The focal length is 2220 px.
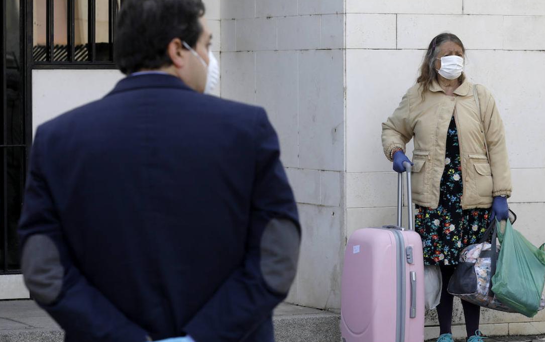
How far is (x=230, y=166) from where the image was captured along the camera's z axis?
4.94m

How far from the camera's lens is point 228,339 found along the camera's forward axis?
4.91 m

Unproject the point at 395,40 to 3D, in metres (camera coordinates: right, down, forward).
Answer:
(0.80, -0.85, 14.42)

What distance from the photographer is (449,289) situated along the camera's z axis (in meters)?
13.2

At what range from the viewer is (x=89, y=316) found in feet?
16.0

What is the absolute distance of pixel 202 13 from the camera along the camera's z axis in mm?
5171

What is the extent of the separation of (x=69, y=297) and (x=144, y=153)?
359mm

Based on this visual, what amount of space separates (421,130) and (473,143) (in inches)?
13.4

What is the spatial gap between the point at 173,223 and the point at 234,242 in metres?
0.17

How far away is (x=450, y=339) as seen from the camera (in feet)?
44.5

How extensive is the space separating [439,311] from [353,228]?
870 millimetres

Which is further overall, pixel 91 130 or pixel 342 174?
pixel 342 174

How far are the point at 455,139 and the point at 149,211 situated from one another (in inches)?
332

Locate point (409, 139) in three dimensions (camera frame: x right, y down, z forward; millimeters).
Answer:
(853, -197, 13801)

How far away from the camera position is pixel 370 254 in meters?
12.7

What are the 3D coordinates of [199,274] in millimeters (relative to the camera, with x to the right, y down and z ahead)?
(-163, 232, 4954)

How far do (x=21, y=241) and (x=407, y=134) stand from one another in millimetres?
8751

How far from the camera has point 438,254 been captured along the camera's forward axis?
1326 centimetres

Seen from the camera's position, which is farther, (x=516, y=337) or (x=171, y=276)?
(x=516, y=337)

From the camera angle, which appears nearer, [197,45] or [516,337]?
[197,45]

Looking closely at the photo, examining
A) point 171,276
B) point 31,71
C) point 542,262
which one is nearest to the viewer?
point 171,276

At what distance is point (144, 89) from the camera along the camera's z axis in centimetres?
504

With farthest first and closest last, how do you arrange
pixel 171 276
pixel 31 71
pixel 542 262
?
pixel 31 71
pixel 542 262
pixel 171 276
